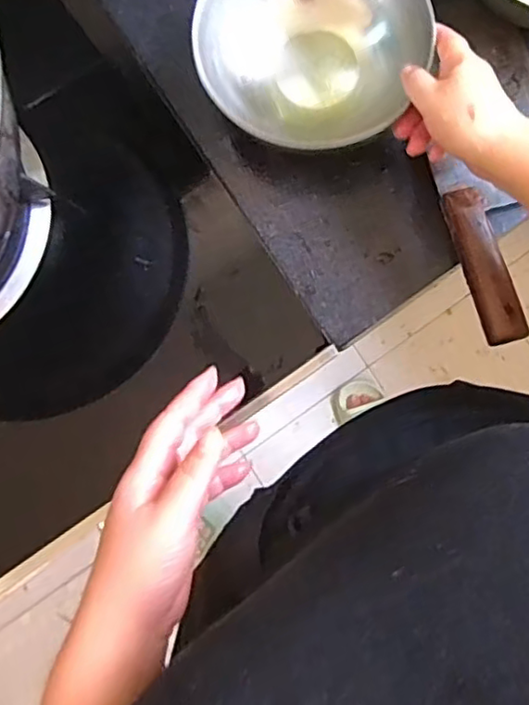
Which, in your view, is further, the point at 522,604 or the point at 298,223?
the point at 298,223

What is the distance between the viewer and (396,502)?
266 mm

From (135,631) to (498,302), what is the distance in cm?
30.6

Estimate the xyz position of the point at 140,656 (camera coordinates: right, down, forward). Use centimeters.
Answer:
(-5.6, 14.3, 35.4)

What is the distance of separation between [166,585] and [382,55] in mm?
387

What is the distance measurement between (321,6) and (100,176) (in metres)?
0.307

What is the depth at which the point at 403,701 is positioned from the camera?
21.2 cm

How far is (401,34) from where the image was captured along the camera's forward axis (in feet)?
1.449

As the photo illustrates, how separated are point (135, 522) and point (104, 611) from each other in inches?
1.66

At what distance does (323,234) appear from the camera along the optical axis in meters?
0.500

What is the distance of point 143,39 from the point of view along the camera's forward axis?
0.512 m

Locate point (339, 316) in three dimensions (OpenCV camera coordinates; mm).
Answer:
(63, -33, 496)

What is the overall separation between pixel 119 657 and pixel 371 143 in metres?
0.381

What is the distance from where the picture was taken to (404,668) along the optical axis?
218mm

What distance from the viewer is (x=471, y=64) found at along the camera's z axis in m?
0.378

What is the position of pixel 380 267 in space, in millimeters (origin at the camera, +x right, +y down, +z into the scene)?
(97, -73, 497)

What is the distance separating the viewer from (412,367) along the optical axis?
1272 mm

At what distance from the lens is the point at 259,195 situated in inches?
19.67

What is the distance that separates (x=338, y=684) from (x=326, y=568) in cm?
4.4
